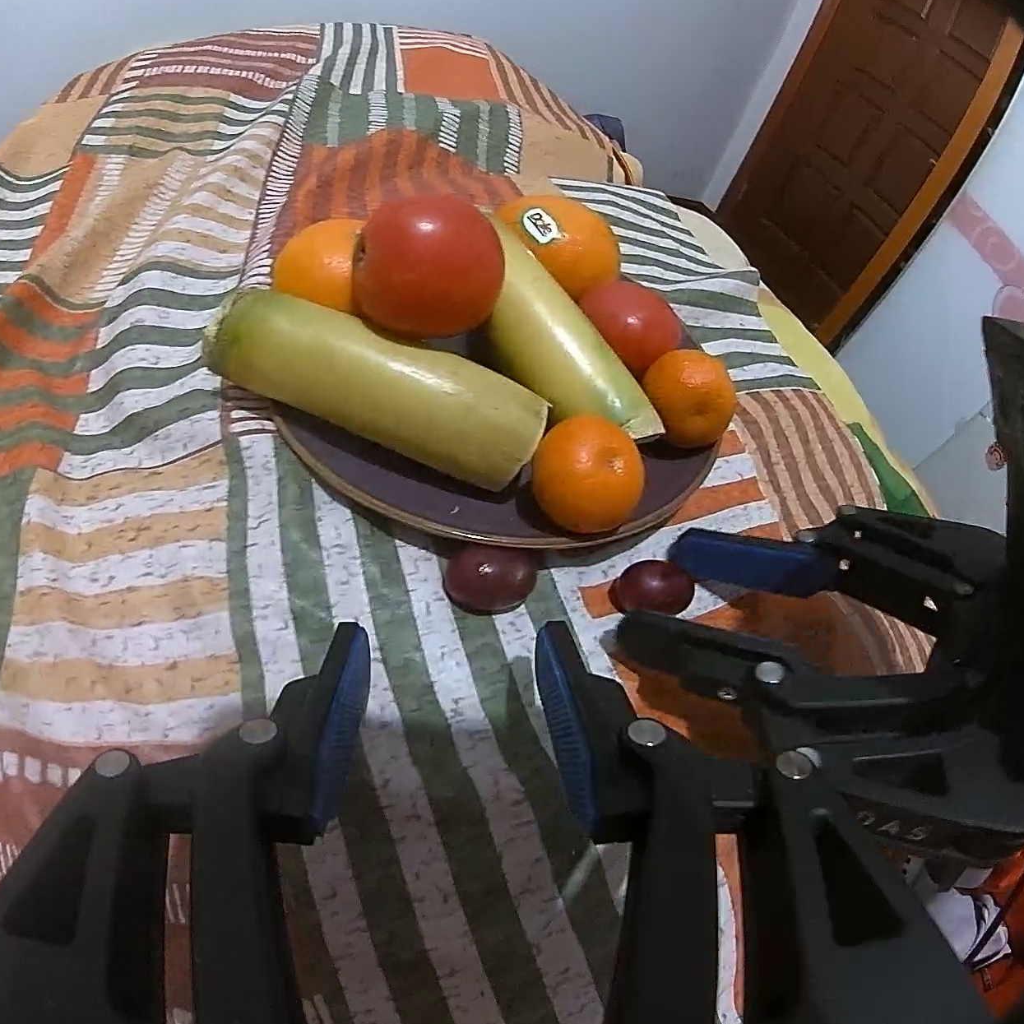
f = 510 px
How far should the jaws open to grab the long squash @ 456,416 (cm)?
Probably around 3.1 cm.

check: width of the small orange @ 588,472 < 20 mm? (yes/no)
no

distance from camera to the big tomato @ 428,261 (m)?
Roughly 0.128 m from the viewpoint.

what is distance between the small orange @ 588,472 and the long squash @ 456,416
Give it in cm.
approx 4.1 cm

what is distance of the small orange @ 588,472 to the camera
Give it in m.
About 0.135 m.

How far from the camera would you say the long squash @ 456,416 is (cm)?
It's roughly 14.5 cm from the lens.

